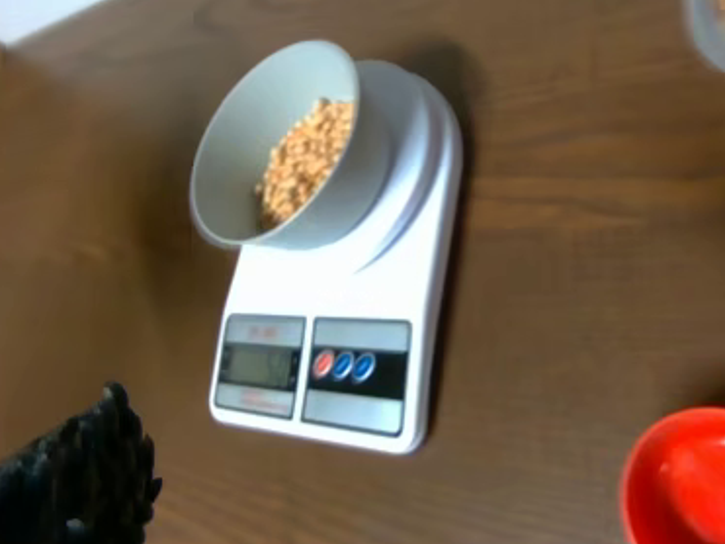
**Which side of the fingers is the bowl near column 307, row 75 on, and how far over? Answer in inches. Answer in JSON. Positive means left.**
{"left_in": 3}

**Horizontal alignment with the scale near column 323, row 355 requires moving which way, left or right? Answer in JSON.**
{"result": "left"}

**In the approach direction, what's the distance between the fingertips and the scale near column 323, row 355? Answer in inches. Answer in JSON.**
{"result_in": 8}

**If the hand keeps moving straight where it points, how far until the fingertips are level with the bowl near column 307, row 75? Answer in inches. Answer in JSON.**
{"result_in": 12}

